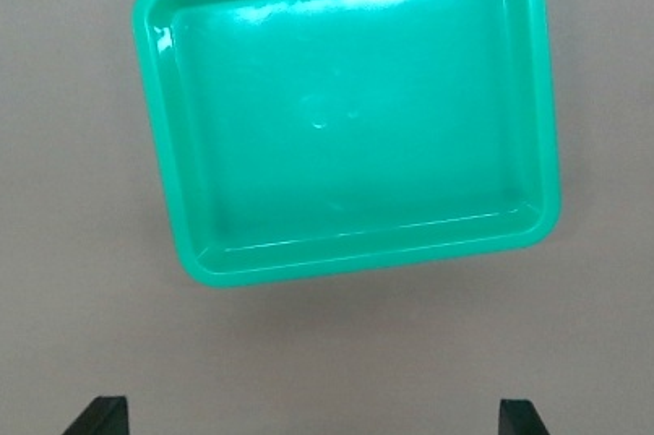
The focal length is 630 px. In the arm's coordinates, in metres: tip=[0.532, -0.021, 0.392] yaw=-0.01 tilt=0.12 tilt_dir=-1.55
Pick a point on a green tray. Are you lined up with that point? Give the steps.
Green tray: at (352, 119)
Spot straight below the gripper: (341, 150)
Offset right in the image ≈ 0.010 m
Offset up in the image ≈ 0.028 m
Image right, in the arm's axes = (cos(yaw), sin(yaw)) = (cos(-0.01), sin(-0.01)) = (1.000, -0.010)
Image up, in the arm's axes = (-sin(yaw), cos(yaw)) = (0.010, 1.000)
Move = offset right × image right + offset up × image up = 0.010 × (1.000, -0.010) + 0.028 × (0.010, 1.000) = (0.010, 0.028) m
Target = tip + move = (0.532, -0.021) + (0.010, 0.028) = (0.542, 0.007) m
Distance to move = √(0.010² + 0.028²) = 0.030 m
Lined up (within 0.02 m)? 0.030 ≥ 0.02, so no
